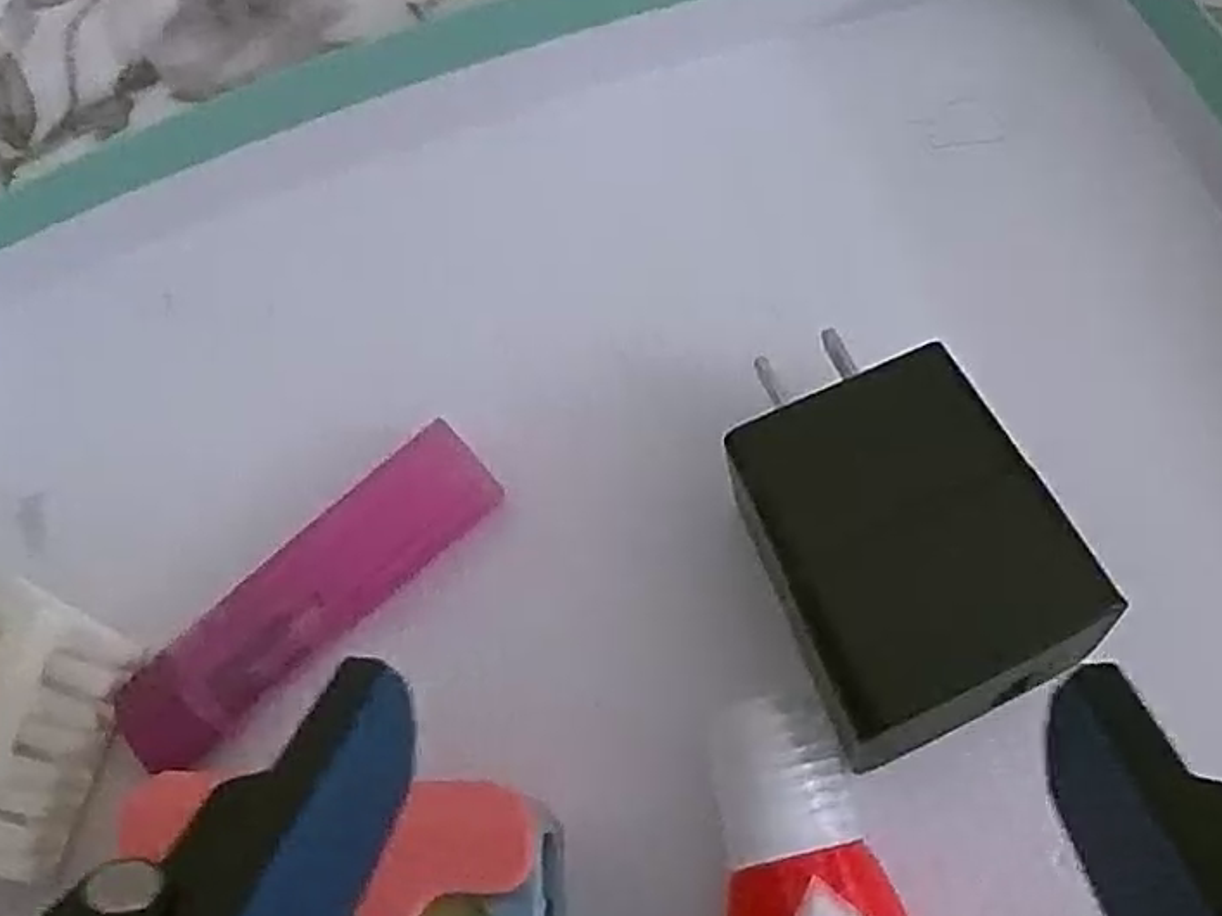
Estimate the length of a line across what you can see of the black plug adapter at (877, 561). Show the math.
Actual size ≈ 4.1 cm
Edge pixels: (784, 609), (1040, 478)
Size in pixels = √((1040 − 784)² + (609 − 478)²) = 288 px
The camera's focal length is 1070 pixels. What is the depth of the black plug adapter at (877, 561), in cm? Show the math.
Depth = focal length × actual size ÷ size in pixels = 1070 × 4.1 ÷ 288 = 15.2 cm
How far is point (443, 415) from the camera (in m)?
0.191
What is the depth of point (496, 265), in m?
0.206
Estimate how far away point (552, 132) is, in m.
0.220
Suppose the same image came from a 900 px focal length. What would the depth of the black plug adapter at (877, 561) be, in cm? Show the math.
Depth = focal length × actual size ÷ size in pixels = 900 × 4.1 ÷ 288 = 12.8 cm
